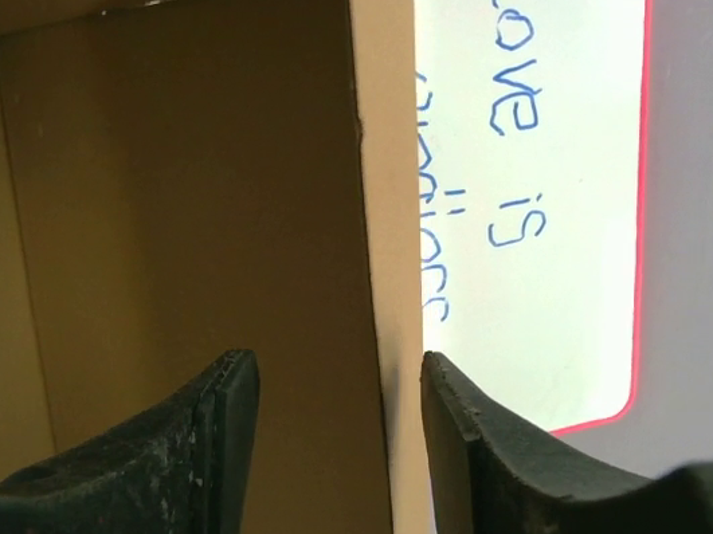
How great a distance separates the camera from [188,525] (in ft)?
0.287

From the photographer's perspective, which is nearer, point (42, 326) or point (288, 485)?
point (288, 485)

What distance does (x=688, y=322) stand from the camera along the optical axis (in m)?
0.482

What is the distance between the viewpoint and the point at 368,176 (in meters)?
0.130

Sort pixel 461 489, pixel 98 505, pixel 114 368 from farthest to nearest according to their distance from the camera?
pixel 114 368 → pixel 461 489 → pixel 98 505

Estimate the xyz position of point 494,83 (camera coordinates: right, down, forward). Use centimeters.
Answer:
(9.7, -12.8, 41.3)

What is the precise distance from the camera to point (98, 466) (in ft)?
0.245

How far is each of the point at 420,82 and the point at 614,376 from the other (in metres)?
0.297

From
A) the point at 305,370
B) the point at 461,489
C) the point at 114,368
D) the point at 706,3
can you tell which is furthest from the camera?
the point at 706,3

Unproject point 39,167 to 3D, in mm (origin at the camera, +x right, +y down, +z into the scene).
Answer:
(-130, -41, 240)

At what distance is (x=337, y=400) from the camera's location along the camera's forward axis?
0.208 metres

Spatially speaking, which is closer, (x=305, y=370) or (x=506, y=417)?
(x=506, y=417)

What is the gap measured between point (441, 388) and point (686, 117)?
44.0 centimetres

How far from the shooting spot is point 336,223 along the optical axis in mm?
198

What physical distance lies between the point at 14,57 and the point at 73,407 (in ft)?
0.491

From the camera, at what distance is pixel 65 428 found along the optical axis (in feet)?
0.866

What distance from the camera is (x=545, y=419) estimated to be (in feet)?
1.587

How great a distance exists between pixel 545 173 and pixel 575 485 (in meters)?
0.403

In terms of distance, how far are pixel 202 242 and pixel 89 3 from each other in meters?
0.091

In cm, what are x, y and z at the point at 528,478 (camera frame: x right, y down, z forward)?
(2.0, 2.5, 6.7)

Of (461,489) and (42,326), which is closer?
(461,489)

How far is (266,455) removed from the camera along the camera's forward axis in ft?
0.734
